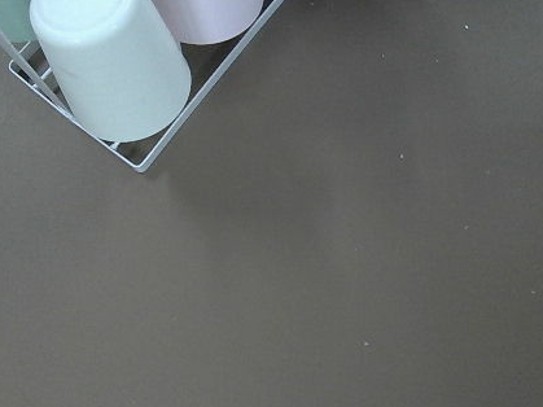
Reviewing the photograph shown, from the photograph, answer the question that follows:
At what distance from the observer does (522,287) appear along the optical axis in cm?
42.3

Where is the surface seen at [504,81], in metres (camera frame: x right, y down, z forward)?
(0.168, -0.089, 0.454)

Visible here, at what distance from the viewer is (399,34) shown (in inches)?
18.18

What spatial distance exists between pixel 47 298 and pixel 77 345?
4.0cm

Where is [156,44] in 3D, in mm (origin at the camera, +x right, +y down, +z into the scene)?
(-61, -84, 316)

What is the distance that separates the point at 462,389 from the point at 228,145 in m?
0.23

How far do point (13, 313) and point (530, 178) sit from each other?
0.38m

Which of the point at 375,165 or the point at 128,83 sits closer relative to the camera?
the point at 128,83

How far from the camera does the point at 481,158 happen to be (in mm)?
442

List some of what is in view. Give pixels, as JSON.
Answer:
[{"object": "wire cup rack", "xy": [140, 167]}]

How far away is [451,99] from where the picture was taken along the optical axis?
451mm

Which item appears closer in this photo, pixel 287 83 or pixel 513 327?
pixel 513 327

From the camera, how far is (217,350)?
0.41 metres

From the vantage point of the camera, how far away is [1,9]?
0.33 metres

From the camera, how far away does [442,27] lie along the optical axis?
0.46 metres

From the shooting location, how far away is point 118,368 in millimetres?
412

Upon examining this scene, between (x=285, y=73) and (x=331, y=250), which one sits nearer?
(x=331, y=250)

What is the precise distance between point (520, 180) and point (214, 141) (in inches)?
8.58
